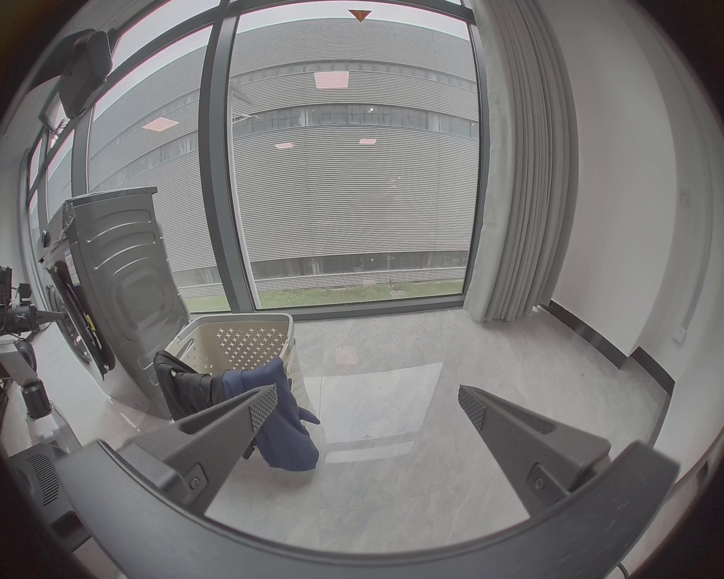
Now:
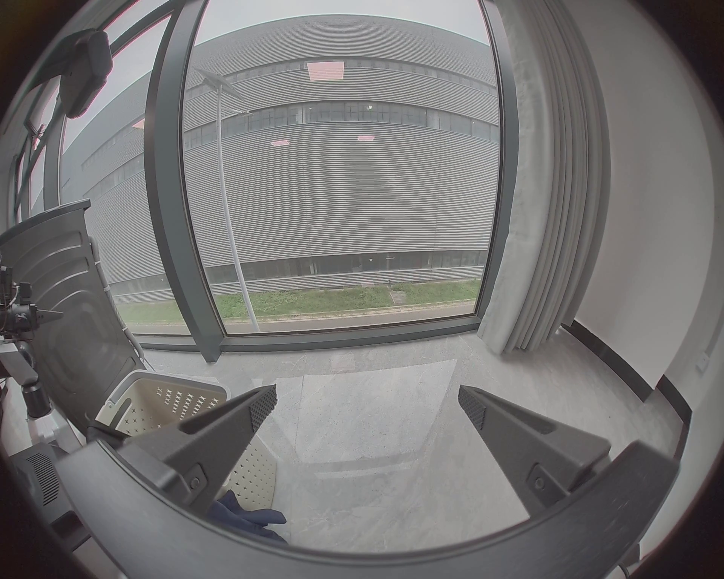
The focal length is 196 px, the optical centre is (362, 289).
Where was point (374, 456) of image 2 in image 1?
[382, 387]
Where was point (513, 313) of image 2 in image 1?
[488, 286]
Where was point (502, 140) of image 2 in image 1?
[480, 152]
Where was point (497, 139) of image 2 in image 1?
[476, 151]
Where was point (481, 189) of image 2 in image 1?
[462, 191]
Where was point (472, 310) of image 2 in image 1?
[460, 291]
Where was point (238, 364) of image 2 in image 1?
hidden
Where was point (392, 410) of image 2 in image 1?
[395, 357]
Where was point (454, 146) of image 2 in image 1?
[441, 159]
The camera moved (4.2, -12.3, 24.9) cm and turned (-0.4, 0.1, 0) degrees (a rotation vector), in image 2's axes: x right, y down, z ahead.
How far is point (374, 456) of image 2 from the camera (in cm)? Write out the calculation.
Same point in image 1: (382, 387)
Lens distortion: too large to triangulate
Depth ≈ 47.9 cm
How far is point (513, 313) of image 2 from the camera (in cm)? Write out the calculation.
Same point in image 1: (488, 286)
Lens distortion: too large to triangulate
Depth ≈ 70.0 cm
